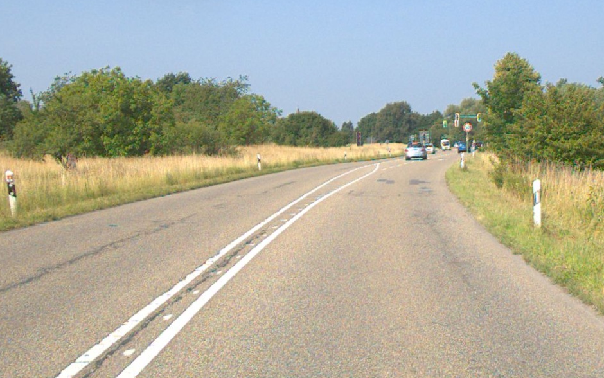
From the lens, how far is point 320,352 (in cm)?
807

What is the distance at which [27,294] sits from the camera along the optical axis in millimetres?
10982

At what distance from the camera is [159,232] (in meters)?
18.6

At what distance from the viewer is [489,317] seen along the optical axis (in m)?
9.91

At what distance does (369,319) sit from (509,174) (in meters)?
26.4

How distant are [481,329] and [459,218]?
14877 mm

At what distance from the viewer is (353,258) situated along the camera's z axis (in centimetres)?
1499

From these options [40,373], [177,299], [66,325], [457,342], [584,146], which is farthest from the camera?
[584,146]

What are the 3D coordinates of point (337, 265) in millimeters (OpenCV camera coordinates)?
(482, 984, 14074)

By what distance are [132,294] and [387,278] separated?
3.29 meters

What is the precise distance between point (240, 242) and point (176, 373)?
9600 mm

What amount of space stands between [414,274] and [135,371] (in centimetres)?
640

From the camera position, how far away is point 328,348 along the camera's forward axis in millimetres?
8182

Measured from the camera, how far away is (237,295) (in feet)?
36.2

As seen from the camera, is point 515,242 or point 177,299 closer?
point 177,299

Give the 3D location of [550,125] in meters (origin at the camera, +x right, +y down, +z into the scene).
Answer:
(8.55, -2.08, 35.31)

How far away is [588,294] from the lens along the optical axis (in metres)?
10.8

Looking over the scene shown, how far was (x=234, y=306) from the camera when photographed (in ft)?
33.6

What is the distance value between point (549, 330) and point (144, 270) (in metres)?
5.78

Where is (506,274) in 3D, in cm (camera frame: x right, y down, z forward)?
(265, 106, 1333)

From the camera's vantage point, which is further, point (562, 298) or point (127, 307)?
point (562, 298)

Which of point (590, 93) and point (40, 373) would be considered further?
point (590, 93)

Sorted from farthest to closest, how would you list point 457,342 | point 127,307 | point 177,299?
point 177,299 → point 127,307 → point 457,342
